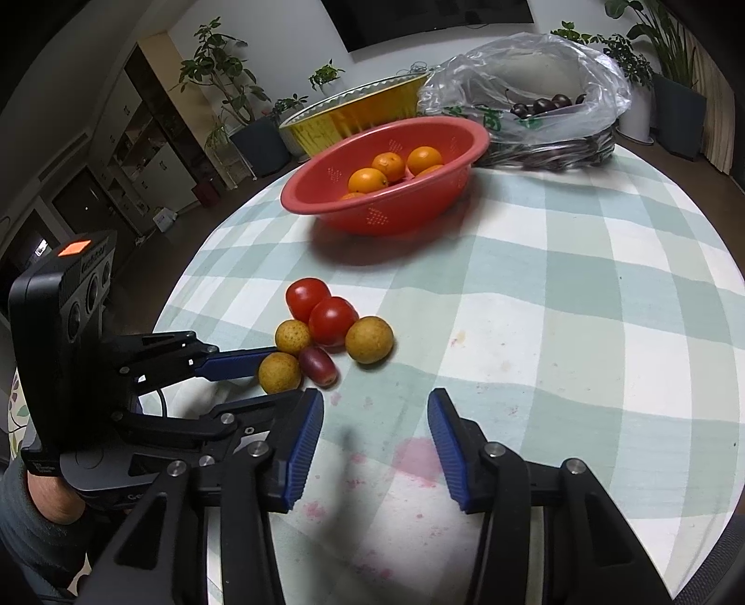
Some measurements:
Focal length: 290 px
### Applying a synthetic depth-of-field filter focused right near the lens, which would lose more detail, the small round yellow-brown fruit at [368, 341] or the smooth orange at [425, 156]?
the smooth orange

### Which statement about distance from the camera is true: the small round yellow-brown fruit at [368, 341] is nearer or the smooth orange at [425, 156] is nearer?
the small round yellow-brown fruit is nearer

